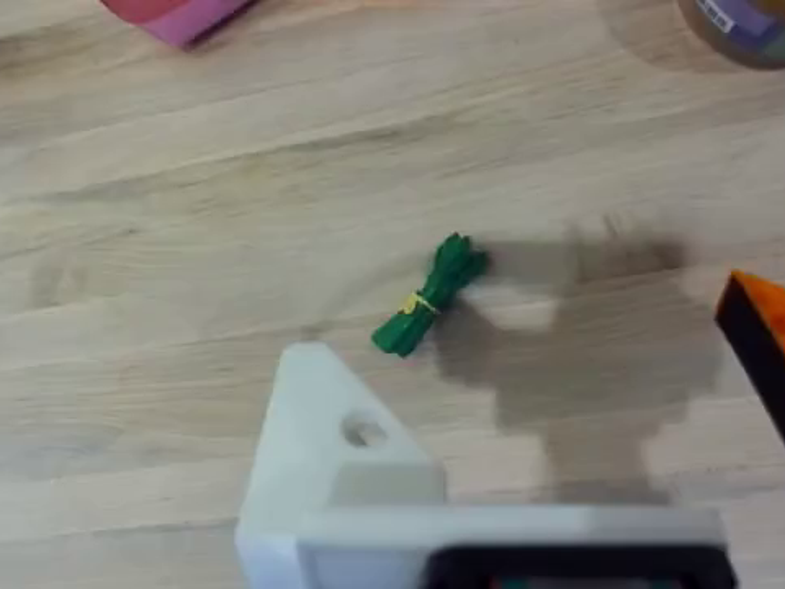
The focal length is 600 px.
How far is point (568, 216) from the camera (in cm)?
43.9
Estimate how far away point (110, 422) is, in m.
0.471
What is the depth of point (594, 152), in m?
0.442
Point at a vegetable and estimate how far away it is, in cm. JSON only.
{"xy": [429, 295], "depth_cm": 42.9}
